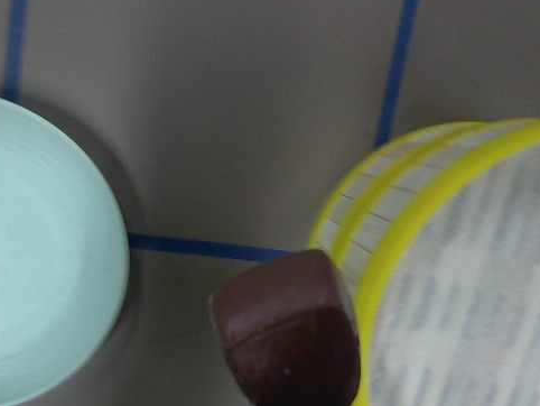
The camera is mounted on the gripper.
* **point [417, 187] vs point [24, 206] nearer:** point [417, 187]
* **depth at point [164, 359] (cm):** 35.6
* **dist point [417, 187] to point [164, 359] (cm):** 21.3
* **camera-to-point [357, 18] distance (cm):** 34.3
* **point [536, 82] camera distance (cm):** 36.5
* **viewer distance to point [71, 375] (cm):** 34.8
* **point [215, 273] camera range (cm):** 35.2
